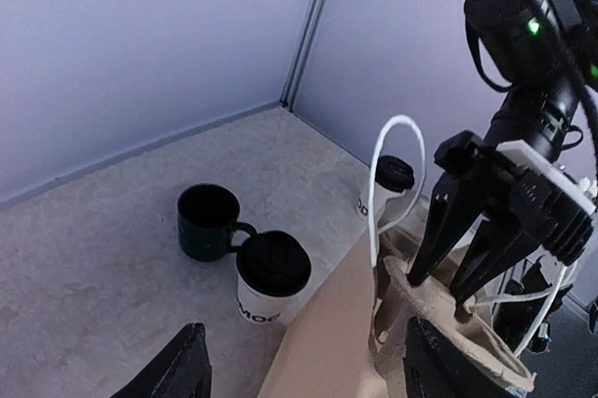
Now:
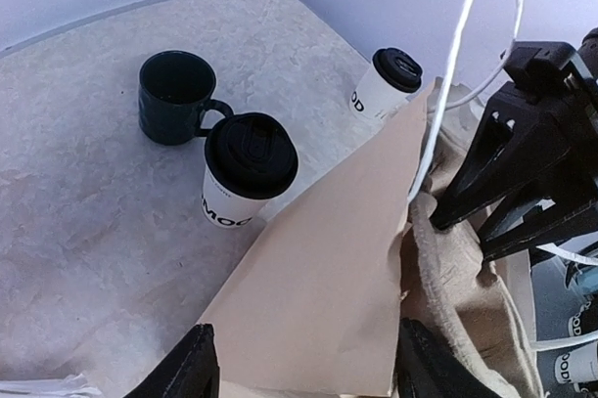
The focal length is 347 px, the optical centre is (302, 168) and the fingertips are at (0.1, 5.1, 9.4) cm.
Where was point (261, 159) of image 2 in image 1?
[281, 266]
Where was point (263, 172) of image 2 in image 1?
[284, 276]
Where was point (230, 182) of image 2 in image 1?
[260, 286]
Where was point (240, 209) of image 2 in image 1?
[270, 307]
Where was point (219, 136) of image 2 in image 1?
[247, 252]
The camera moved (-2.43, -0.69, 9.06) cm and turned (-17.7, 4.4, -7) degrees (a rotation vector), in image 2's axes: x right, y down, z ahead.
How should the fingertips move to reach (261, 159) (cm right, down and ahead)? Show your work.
Match in image 1: (281, 266)
Lens distortion: too large to triangulate
Depth by eye ≈ 30.8 cm
Right of the camera = (x - centre x) · depth / focal length = (261 - 302) · 30.8 / 347 = -3.6 cm
Down from the camera = (y - centre y) · depth / focal length = (159 - 168) · 30.8 / 347 = -0.8 cm
Offset = (right, down, depth) - fingertips = (-3.6, -0.8, 30.8) - (0.1, 5.1, 9.4) = (-3.7, -5.9, 21.4) cm
If I closed now, would that point be between the fingertips? no
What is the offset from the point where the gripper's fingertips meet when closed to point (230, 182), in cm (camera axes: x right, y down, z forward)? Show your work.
Match in image 1: (260, 286)
Lens distortion: too large to triangulate
Depth by eye ≈ 30.1 cm
Right of the camera = (x - centre x) · depth / focal length = (230 - 302) · 30.1 / 347 = -6.2 cm
Down from the camera = (y - centre y) · depth / focal length = (182 - 168) · 30.1 / 347 = 1.2 cm
Offset = (right, down, depth) - fingertips = (-6.2, 1.2, 30.1) - (0.1, 5.1, 9.4) = (-6.3, -3.9, 20.7) cm
If I closed now, would that point be between the fingertips? no
